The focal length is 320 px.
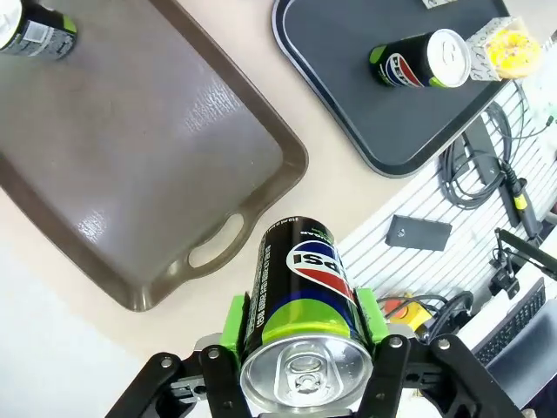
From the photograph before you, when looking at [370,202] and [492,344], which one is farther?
[492,344]

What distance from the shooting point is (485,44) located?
287 millimetres

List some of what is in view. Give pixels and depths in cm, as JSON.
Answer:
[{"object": "red button", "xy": [393, 306], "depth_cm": 61.9}, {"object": "keyboard", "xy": [512, 327], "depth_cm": 72.9}]

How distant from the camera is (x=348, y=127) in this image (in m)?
0.339

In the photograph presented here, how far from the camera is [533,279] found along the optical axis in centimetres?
71.8

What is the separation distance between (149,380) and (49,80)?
0.336 metres

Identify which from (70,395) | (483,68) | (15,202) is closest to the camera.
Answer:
(15,202)

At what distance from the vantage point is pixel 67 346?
15.26 inches

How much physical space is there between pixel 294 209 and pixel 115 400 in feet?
1.556

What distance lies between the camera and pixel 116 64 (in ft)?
0.890

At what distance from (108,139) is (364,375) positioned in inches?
12.63

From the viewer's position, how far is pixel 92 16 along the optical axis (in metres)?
0.245

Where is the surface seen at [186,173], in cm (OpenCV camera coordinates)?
(-9.9, -4.3, 32.9)

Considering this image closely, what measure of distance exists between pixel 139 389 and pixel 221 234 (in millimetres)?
279

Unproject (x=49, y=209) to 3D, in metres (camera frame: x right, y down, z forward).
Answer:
(-0.276, -0.005, 0.310)

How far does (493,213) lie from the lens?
25.62 inches

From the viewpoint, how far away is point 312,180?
36.0 centimetres

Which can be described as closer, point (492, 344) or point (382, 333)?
point (382, 333)
